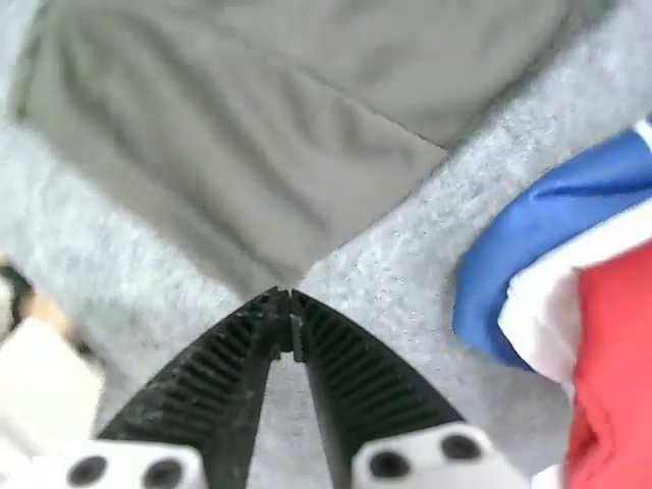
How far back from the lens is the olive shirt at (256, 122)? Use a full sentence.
Along the camera's viewing axis, the olive shirt at (256, 122) is 16.9 centimeters out.
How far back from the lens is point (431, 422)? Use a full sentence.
Along the camera's viewing axis, point (431, 422) is 8.4 centimeters out.
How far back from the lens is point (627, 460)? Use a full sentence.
Along the camera's viewing axis, point (627, 460) is 12.5 centimeters out.
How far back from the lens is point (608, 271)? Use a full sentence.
Along the camera's viewing axis, point (608, 271) is 12.8 centimeters out.
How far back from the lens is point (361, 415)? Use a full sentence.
Along the camera's viewing axis, point (361, 415) is 8.8 centimeters out.
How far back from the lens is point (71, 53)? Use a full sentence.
Along the camera's viewing axis, point (71, 53) is 16.0 centimeters out.
